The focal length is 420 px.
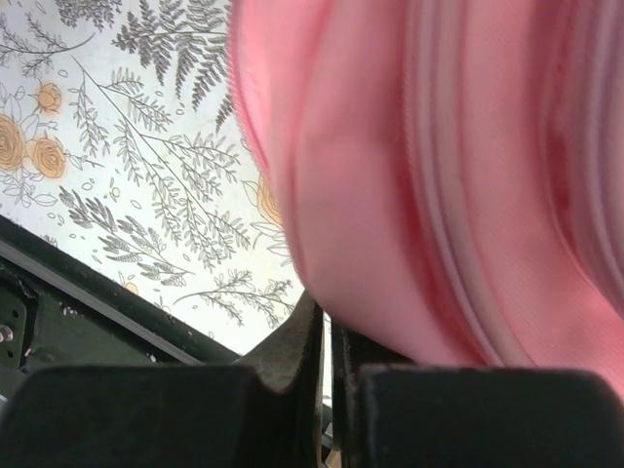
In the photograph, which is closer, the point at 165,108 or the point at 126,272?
the point at 165,108

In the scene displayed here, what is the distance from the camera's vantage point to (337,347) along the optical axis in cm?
9.1

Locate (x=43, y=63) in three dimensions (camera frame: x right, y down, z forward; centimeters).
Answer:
(-16.9, -10.7, 27.2)

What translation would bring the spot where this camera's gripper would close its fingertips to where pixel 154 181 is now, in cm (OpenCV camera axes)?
(-10.3, -5.2, 11.6)

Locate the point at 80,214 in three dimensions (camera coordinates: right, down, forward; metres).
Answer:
(-0.157, -0.014, 0.292)

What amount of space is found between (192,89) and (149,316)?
0.519 feet

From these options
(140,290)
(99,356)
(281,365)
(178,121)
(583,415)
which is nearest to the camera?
(583,415)

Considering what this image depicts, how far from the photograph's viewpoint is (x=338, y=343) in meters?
0.09

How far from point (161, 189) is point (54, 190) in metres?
0.09

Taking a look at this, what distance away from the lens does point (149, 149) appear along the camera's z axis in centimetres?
26.0

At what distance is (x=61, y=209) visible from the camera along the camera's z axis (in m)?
0.30

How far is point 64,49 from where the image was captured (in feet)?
0.86

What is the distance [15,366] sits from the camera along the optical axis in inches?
13.59

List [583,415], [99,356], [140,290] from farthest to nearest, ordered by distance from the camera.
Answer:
[99,356], [140,290], [583,415]

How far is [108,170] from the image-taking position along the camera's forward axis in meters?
0.27

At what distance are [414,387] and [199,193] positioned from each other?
0.780 ft

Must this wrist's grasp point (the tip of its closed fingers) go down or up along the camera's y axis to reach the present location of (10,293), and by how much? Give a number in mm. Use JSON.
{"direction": "down", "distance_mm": 25}

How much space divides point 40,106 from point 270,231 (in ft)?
0.58

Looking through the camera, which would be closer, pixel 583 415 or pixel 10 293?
pixel 583 415

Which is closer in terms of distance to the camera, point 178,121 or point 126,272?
point 178,121

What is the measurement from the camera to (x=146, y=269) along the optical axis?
284mm

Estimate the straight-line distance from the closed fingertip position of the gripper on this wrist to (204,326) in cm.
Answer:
15.6

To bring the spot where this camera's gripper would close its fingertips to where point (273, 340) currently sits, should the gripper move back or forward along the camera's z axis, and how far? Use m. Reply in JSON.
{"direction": "back", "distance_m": 0.056}

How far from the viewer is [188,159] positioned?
252mm

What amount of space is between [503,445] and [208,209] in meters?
0.24

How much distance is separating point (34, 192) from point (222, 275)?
0.15m

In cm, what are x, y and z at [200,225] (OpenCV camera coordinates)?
(-6.8, -0.5, 26.1)
